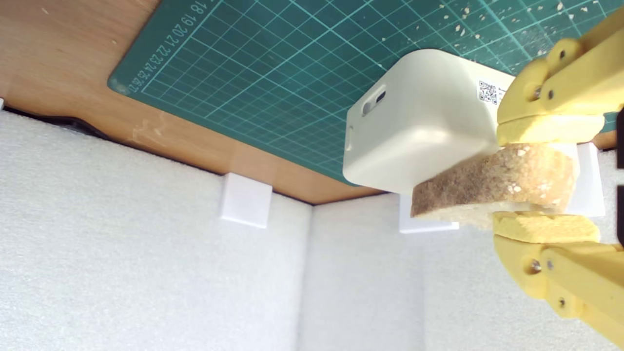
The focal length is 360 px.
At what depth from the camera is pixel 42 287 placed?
14.74 inches

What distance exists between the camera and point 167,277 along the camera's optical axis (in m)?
0.455

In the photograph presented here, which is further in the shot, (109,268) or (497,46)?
(109,268)

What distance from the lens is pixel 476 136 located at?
228 mm

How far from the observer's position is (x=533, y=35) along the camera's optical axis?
0.695 ft

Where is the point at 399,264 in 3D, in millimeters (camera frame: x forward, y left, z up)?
(467, -125, -105)

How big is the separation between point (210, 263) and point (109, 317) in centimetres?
13.1

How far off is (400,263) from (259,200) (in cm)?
21.9

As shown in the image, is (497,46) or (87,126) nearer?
(497,46)

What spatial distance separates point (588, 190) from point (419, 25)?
23.8 centimetres

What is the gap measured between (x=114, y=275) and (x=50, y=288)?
0.062 meters

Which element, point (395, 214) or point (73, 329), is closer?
point (73, 329)

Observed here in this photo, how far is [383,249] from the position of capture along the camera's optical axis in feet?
1.611

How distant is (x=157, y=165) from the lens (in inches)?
18.38

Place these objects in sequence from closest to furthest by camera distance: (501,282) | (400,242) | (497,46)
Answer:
(497,46) < (501,282) < (400,242)

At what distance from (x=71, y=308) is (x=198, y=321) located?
5.77 inches

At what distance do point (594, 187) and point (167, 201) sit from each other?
45.7 centimetres

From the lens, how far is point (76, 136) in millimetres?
415

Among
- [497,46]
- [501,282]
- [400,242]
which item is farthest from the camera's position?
[400,242]

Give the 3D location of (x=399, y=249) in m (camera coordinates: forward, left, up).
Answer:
(0.471, -0.127, -0.086)

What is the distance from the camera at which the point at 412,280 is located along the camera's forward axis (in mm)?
447

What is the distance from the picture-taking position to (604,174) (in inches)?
12.86

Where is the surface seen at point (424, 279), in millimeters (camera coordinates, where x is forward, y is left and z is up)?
(435, -147, -114)
